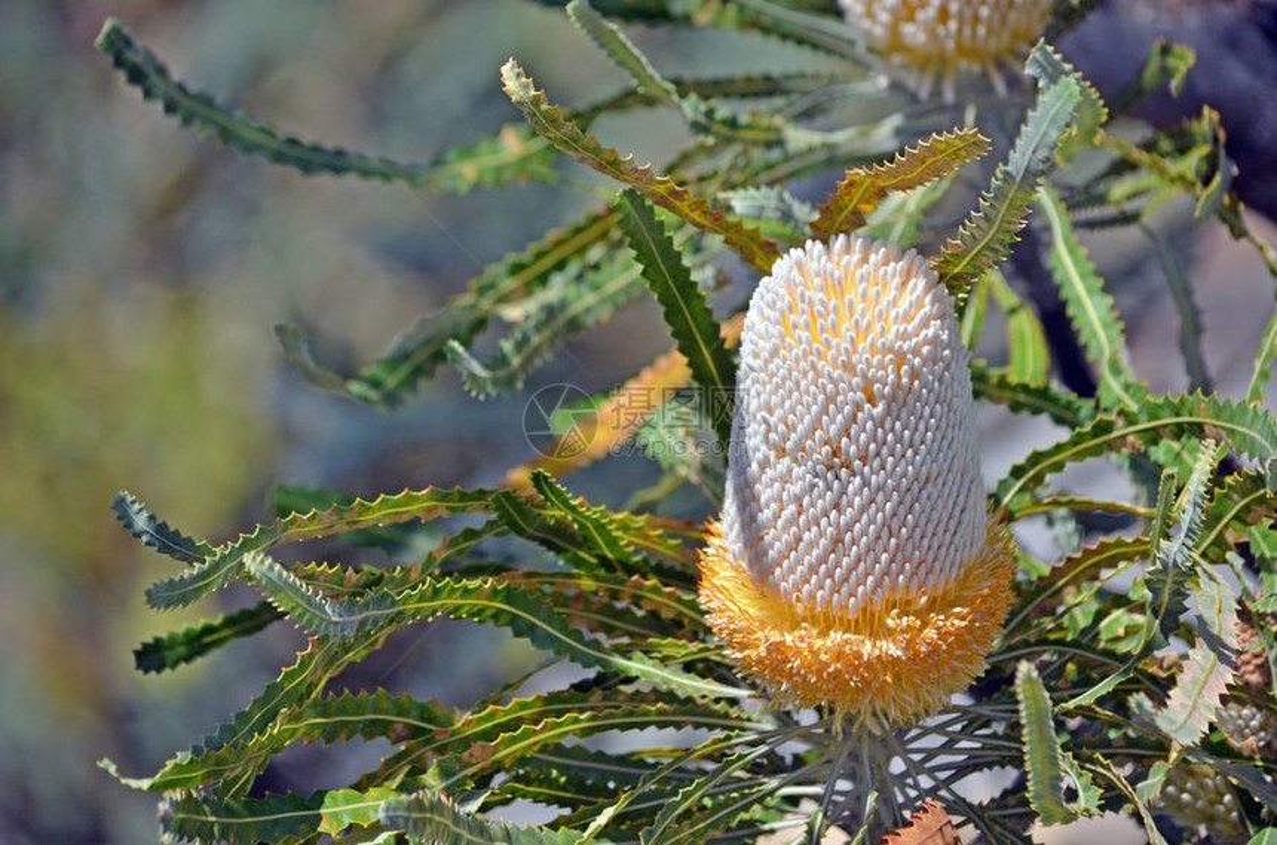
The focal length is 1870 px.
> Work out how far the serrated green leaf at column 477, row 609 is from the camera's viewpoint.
Approximately 46 centimetres.
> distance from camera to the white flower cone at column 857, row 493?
Approximately 43 centimetres.
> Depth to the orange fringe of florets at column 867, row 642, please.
Approximately 43 centimetres.
